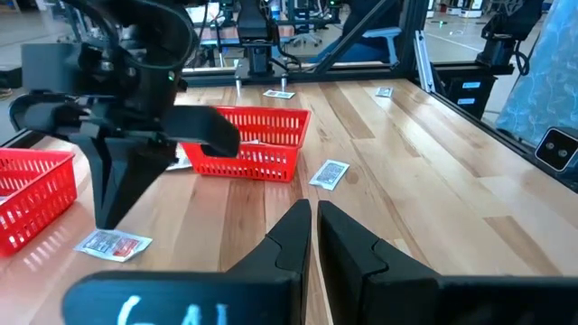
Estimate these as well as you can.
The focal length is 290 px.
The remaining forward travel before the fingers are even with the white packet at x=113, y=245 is 5.5 inches.
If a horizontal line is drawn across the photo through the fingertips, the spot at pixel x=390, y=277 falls below it.
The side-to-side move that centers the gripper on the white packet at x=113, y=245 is 7.2 inches left.
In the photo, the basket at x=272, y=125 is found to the left of the gripper.
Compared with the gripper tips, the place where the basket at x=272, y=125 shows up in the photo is higher.
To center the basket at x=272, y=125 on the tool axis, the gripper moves 1.6 inches left and 1.5 inches down.
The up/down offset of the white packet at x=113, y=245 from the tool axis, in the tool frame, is 4.5 inches down.
